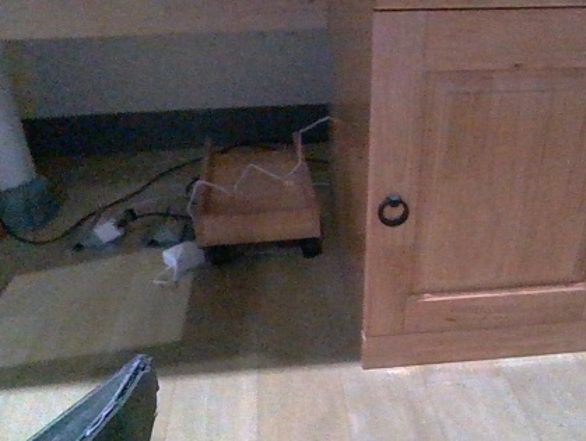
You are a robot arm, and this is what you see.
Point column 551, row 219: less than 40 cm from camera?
No.

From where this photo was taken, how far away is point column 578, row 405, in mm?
789

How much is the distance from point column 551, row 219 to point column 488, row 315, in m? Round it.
0.16

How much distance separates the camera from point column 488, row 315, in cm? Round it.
79

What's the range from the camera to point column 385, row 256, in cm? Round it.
76

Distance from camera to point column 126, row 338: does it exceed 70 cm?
Yes.

